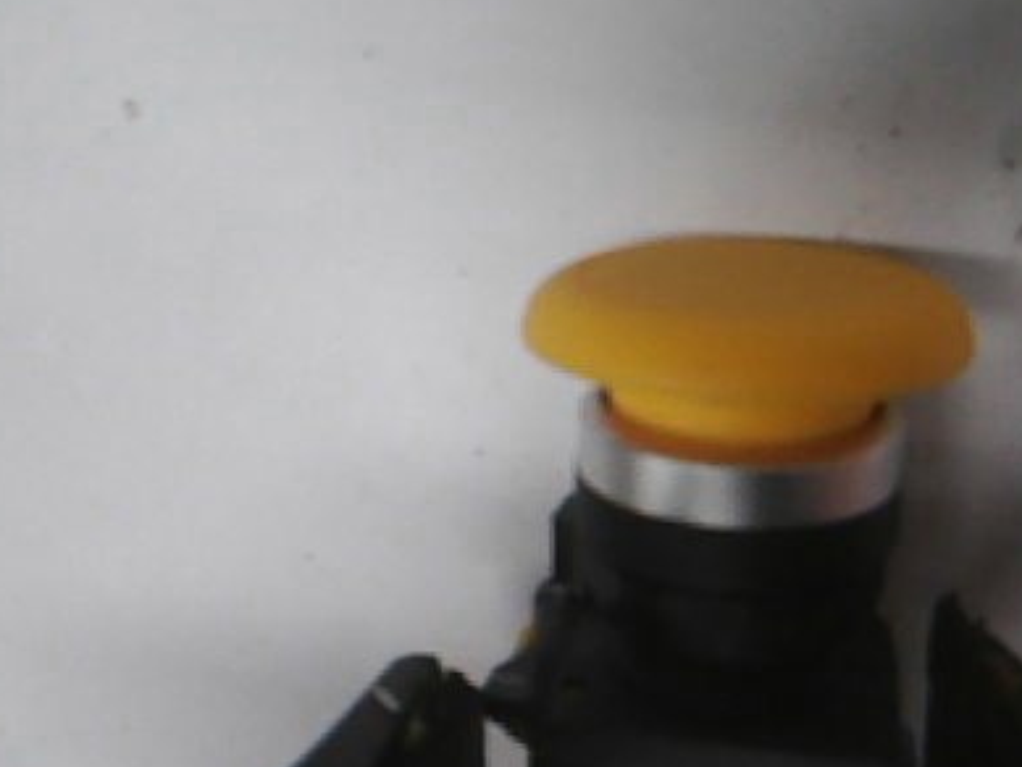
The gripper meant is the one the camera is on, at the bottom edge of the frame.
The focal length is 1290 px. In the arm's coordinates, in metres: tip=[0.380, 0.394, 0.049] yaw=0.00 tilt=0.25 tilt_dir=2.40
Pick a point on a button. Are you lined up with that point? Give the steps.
Button: pixel (731, 660)
Where the gripper would land: (702, 744)
Offset right in the picture ≈ 0.004 m
Offset up in the picture ≈ 0.011 m
Picture right, in the arm's axes = (cos(yaw), sin(yaw)) = (cos(0.00), sin(0.00)) = (1.000, 0.000)
Picture up, in the arm's axes = (-sin(yaw), cos(yaw)) = (0.000, 1.000)
Move = offset right × picture right + offset up × picture up = 0.004 × (1.000, 0.000) + 0.011 × (0.000, 1.000) = (0.004, 0.011) m
New position = tip + move = (0.380, 0.394) + (0.004, 0.011) = (0.384, 0.405) m
Distance to move = √(0.004² + 0.011²) = 0.012 m
Lined up (within 0.02 m)? 0.012 < 0.02, so yes
